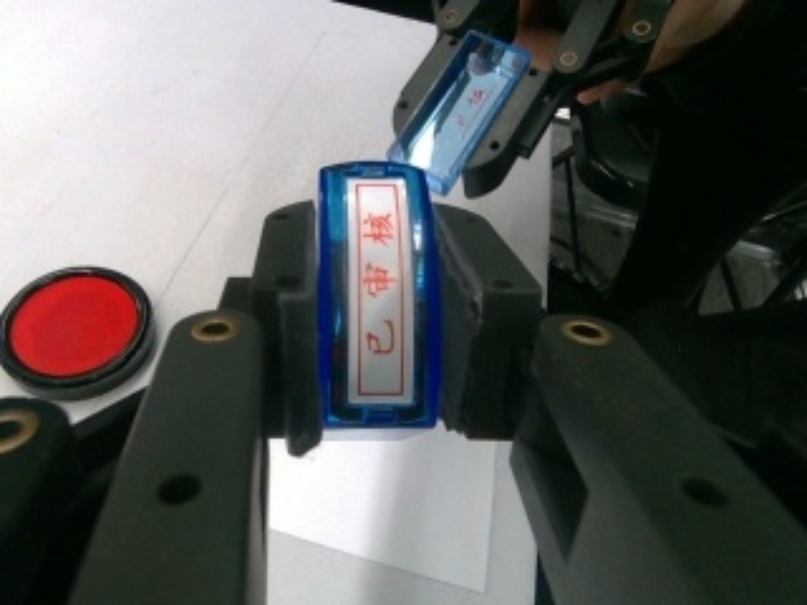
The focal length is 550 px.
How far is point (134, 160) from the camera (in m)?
0.342
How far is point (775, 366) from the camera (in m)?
0.306
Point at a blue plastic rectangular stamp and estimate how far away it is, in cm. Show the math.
Pixel: (437, 142)
Edge pixels: (432, 91), (488, 127)
Size in the image = sqrt((488 - 432)^2 + (127 - 91)^2) = 67 px
True size ≈ 2.2 cm
Distance from the camera = focal length * true size / size in the image = 550 * 2.2 / 67 = 18.1 cm
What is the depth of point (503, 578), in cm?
21.9
